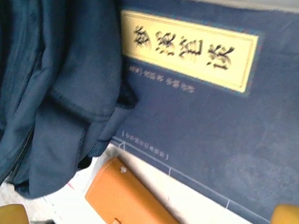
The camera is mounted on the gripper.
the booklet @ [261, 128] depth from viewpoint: 140mm
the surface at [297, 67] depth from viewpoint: 115mm
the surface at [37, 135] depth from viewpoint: 177mm
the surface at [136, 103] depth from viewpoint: 188mm
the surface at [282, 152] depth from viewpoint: 140mm
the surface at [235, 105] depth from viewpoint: 141mm
